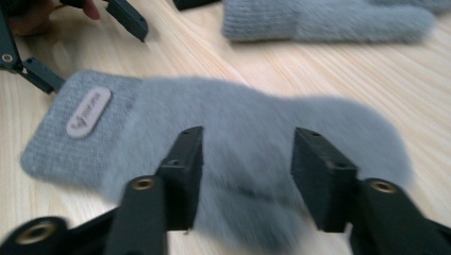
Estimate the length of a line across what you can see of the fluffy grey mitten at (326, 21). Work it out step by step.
Physical size ≈ 16.8 cm
Edges: (223, 21), (433, 21)
Apparent size = 433 - 223 = 210 px
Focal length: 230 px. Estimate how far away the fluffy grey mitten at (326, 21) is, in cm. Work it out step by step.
Depth = focal length * physical size / apparent size = 230 * 16.8 / 210 = 18.4 cm
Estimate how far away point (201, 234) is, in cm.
12.2
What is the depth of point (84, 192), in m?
0.15
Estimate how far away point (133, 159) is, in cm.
13.2
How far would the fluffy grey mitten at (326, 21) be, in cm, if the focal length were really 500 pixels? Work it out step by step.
Depth = focal length * physical size / apparent size = 500 * 16.8 / 210 = 40.0 cm
